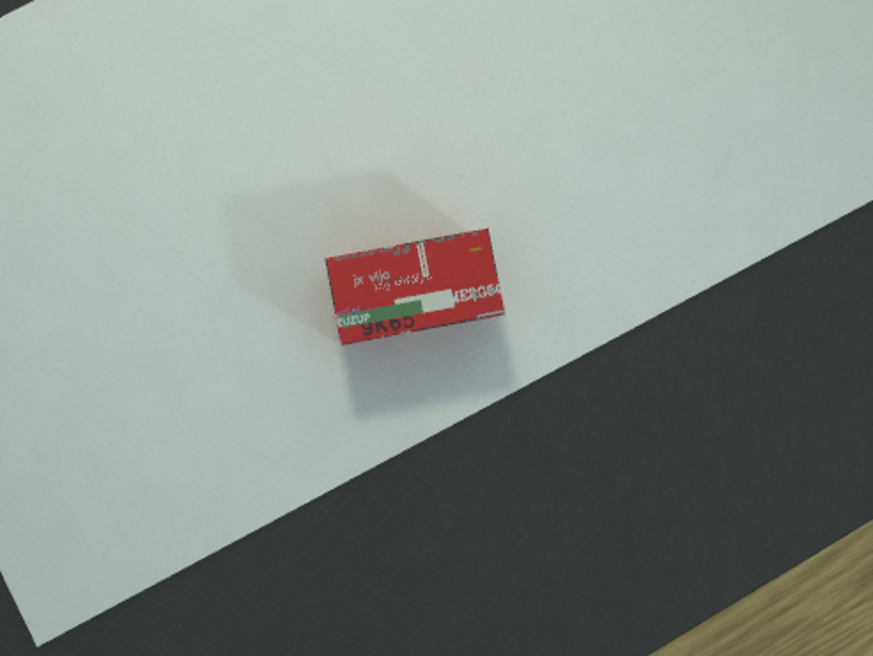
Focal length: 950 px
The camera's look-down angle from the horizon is 85 degrees.
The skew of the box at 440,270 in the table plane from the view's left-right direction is 11 degrees.
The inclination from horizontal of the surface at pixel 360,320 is 0 degrees.
